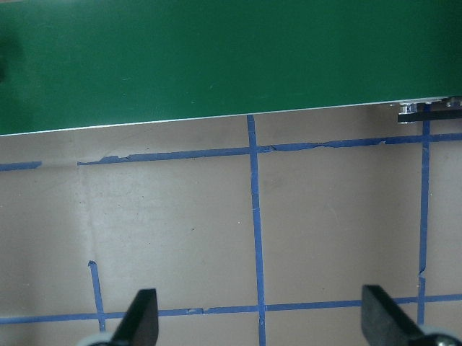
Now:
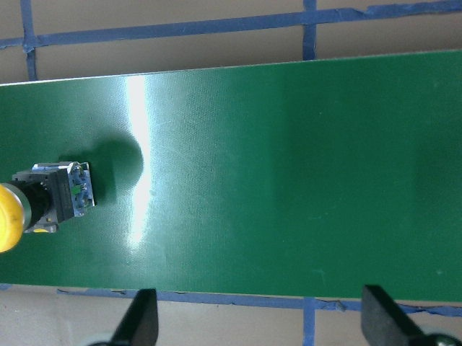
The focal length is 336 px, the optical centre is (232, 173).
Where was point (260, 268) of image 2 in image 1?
[221, 98]
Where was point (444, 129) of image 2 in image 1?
[311, 11]
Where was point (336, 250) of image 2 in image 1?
[262, 83]
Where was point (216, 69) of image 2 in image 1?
out of view
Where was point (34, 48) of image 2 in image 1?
out of view
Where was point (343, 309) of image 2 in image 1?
[275, 150]
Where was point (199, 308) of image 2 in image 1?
[182, 162]
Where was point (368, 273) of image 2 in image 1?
[280, 94]
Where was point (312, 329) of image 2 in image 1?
[256, 167]
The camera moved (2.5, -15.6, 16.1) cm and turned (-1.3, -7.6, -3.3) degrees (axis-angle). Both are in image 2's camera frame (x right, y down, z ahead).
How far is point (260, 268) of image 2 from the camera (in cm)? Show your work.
Match in image 1: (221, 98)
Lens distortion: small
Corrected for the turn = (221, 98) rotated by (1.3, 7.6, 3.3) degrees = (270, 90)
Parallax in y = 90 − 268 = -178 px
Pixels from centre = 90 − 173 = -83 px
Depth = (focal length × move down − pixels from centre × move ahead) / parallax = (336 × (-15.6) − (-83) × 16.1) / (-178) = (-5241.6 − (-1336.3)) / (-178) = -3905.3 / (-178) = 21.9 cm
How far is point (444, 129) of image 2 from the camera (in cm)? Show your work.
Match in image 1: (311, 11)
Lens distortion: small
Corrected for the turn = (311, 11) rotated by (1.3, 7.6, 3.3) degrees = (371, 1)
Parallax in y = 1 − 129 = -128 px
Pixels from centre = 1 − 173 = -172 px
Depth = (focal length × move down − pixels from centre × move ahead) / parallax = (336 × (-15.6) − (-172) × 16.1) / (-128) = (-5241.6 − (-2769.2)) / (-128) = -2472.4 / (-128) = 19.3 cm
